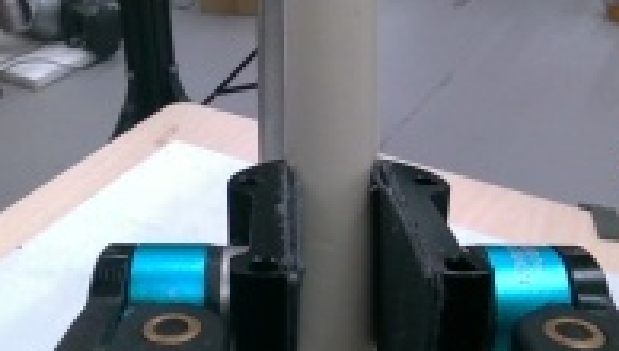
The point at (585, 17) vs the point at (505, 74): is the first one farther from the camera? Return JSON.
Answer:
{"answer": true}
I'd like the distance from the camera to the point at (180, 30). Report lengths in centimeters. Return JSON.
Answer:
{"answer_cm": 274.0}
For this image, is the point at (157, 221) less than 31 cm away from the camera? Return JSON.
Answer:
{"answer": false}
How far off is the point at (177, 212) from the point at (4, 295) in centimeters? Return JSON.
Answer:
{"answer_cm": 15.1}
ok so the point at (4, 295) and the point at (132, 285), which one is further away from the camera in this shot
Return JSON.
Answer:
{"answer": "point at (4, 295)"}
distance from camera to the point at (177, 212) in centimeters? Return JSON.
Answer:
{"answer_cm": 56.7}
